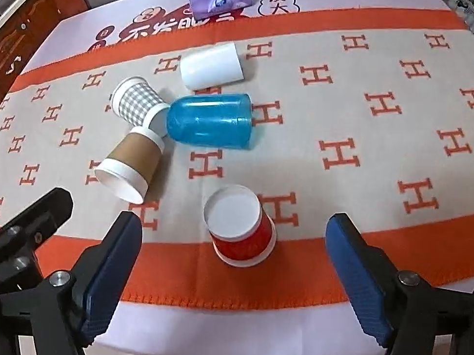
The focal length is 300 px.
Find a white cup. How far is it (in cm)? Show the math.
Location: (210, 66)
Edges: (181, 74), (239, 60)
Size in pixels = sqrt((239 - 181)^2 + (74 - 60)^2) = 60 px
Physical size ≈ 9.2 cm
Depth = focal length * physical size / size in pixels = 300 * 9.2 / 60 = 46.0 cm
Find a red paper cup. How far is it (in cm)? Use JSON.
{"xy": [243, 233], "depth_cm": 25.4}
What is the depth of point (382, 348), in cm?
22.2
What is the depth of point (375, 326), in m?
0.07
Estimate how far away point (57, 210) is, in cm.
13.7
